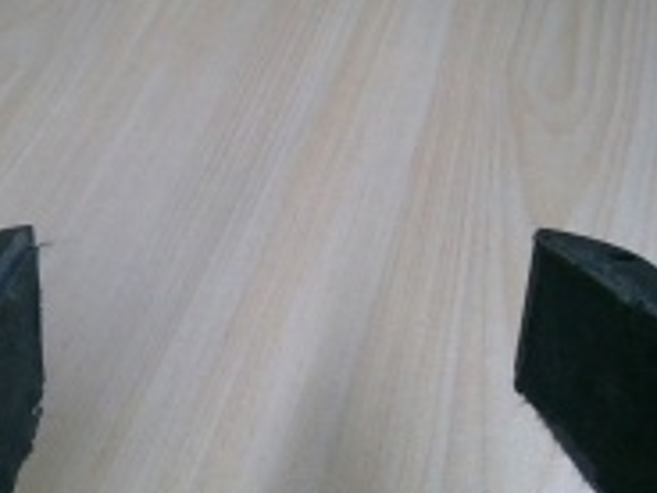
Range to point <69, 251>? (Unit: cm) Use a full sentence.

The camera sees point <69, 251> at a depth of 19.0 cm.

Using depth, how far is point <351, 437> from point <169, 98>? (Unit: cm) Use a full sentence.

distance from point <351, 437> to point <169, 98> is roughly 11.5 cm

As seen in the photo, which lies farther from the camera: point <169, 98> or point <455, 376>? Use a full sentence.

Of point <169, 98> and point <455, 376>, the more distant from the viewpoint is point <169, 98>.

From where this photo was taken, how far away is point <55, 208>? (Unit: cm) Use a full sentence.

In camera coordinates, point <55, 208> has a depth of 19.7 cm.

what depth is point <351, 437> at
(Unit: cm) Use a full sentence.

From the lens, point <351, 437> is about 16.8 cm away.

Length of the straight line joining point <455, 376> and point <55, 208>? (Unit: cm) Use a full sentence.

Between point <455, 376> and point <55, 208>, the distance is 10.9 cm.

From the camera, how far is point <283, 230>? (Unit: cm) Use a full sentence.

The distance from the camera to point <283, 230> is 20.0 cm.

